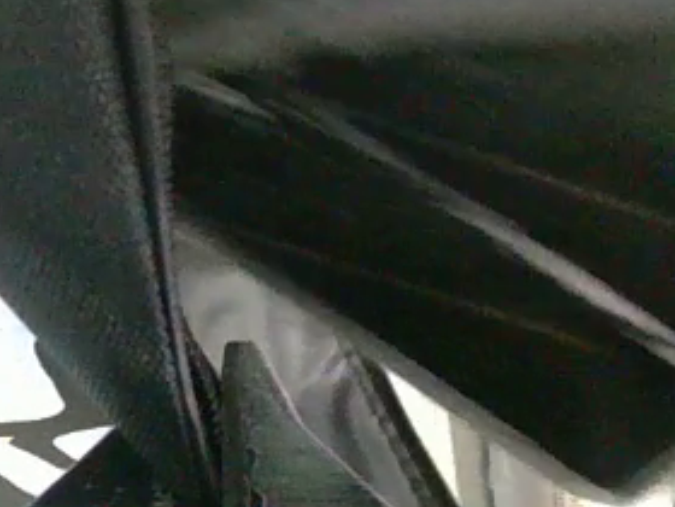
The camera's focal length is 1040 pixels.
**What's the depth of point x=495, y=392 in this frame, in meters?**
About 0.117 m.

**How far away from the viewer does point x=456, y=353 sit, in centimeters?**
About 11.7 cm.

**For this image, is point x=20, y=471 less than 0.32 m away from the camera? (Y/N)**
Y.

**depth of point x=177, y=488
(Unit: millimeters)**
About 89 mm.

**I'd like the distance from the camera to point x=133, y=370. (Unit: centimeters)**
About 9.7 cm.

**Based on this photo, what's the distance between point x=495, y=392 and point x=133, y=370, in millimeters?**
About 42 mm.

